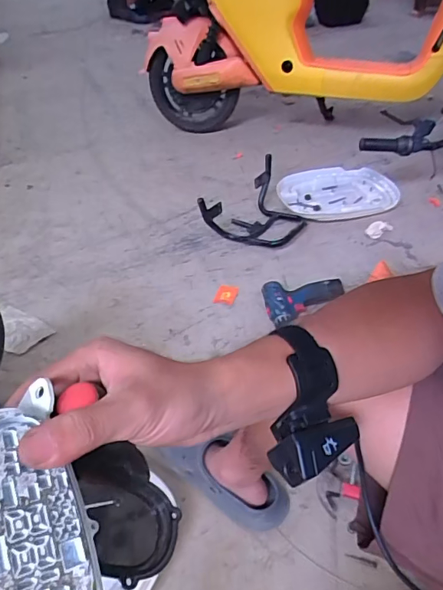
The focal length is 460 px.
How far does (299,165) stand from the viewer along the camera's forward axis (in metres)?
1.710

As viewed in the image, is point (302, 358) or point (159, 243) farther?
point (159, 243)

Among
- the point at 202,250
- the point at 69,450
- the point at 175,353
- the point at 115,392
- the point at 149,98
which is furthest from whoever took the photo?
the point at 149,98

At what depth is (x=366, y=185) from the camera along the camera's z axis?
58.75 inches

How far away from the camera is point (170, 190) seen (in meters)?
1.571

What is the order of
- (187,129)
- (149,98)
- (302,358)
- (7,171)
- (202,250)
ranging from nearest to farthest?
(302,358) → (202,250) → (7,171) → (187,129) → (149,98)

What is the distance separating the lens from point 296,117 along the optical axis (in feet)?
6.650

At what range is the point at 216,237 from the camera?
1.339 metres

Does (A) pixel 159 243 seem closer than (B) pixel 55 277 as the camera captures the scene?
No

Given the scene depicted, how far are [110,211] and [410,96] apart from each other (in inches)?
43.60

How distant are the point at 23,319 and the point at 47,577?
992 mm

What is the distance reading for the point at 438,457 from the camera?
0.379 meters

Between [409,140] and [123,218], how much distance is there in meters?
0.865

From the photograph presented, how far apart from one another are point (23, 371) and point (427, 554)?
2.756 feet

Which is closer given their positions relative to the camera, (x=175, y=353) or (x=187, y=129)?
(x=175, y=353)

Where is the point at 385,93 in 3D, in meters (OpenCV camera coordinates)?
(0.569, -0.698, 1.586)

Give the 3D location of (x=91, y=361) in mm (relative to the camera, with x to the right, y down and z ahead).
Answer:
(-75, 38, 263)

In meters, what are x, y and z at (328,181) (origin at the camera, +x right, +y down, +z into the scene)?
(0.360, -0.384, 1.546)

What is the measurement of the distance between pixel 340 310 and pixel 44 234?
1.244 metres

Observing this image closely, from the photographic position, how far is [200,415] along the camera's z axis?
26.6cm

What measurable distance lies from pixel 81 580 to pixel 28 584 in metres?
0.022

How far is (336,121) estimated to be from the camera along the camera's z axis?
6.352 feet

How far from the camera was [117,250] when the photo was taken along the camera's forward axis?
1.306m
